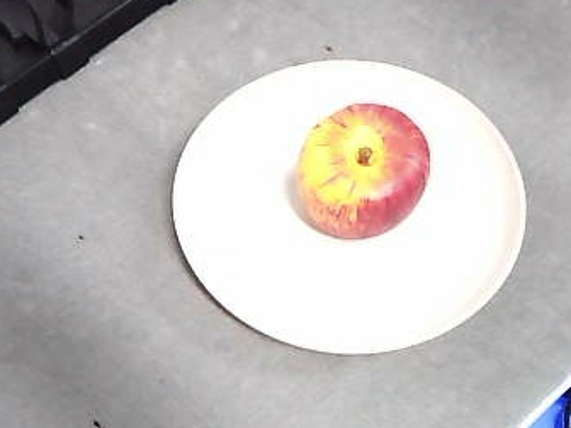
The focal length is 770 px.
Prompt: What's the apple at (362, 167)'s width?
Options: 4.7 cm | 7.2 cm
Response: 7.2 cm

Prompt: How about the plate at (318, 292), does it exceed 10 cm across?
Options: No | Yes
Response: Yes

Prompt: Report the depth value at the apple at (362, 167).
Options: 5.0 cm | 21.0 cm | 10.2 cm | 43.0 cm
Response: 43.0 cm

